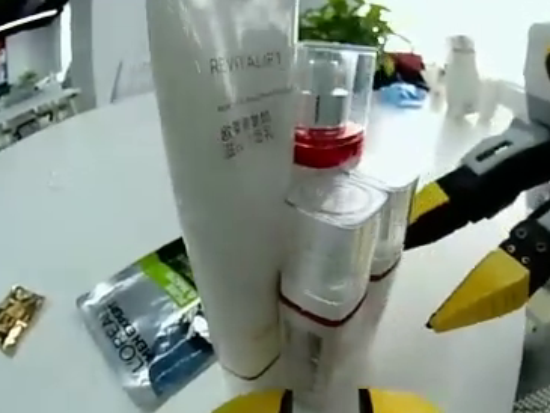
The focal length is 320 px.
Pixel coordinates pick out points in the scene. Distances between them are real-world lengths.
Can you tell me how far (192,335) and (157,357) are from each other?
2.8 centimetres

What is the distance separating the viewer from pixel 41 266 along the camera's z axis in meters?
0.25

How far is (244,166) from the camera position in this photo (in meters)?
0.09

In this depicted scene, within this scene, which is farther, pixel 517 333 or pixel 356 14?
pixel 356 14

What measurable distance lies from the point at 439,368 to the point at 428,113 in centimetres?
81.7

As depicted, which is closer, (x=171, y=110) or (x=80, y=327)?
(x=171, y=110)

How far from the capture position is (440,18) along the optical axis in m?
1.69

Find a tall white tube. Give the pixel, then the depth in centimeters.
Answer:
[222, 154], 8.0 centimeters

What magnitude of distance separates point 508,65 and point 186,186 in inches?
91.40

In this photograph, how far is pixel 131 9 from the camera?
2.08 m

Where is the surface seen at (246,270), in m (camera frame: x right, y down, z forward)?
(-0.009, 0.021, 0.102)

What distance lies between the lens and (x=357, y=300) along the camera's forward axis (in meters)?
0.10

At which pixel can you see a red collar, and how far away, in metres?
(329, 149), 0.118 metres

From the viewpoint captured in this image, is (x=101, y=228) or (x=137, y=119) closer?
(x=101, y=228)

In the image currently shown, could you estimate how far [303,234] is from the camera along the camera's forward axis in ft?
0.32

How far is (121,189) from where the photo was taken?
14.88 inches

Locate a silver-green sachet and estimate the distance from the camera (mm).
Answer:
[145,329], 190 mm

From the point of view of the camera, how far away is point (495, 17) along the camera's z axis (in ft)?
4.77

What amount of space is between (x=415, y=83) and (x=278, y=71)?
141.5 cm

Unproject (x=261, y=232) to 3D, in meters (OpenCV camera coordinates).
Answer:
(-0.004, 0.008, 0.100)
